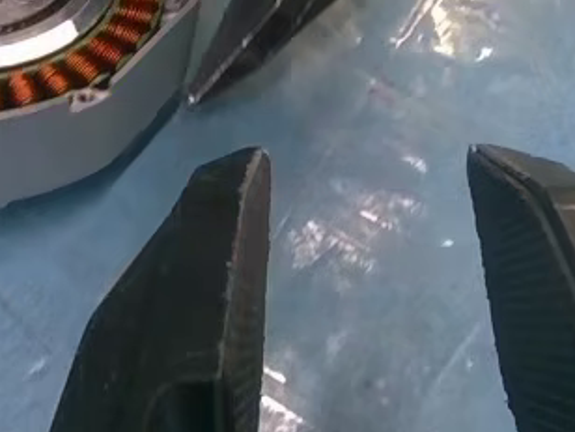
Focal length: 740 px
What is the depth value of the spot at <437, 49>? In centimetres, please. Maybe 19.0 centimetres.
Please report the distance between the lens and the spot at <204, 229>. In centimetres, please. Depth: 8.3 centimetres.
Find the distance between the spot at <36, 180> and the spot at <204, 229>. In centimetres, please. Just about 5.6 centimetres.
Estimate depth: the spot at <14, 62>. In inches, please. Maybe 4.9 inches.
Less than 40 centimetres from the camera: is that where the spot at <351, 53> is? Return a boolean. True
